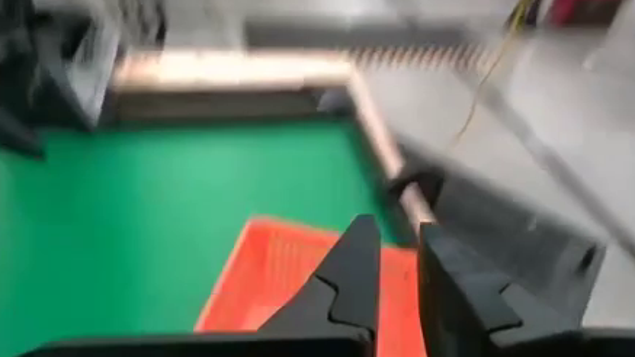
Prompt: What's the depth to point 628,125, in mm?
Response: The camera is 2316 millimetres from point 628,125.

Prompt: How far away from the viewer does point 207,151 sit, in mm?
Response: Looks like 530 millimetres.

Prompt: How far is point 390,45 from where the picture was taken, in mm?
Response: I'd estimate 2637 millimetres.

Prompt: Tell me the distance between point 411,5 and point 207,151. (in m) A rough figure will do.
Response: That's roughly 2.90 metres.

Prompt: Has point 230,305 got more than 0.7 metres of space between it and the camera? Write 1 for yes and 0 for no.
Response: 0

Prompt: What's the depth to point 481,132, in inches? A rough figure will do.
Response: Around 84 inches.

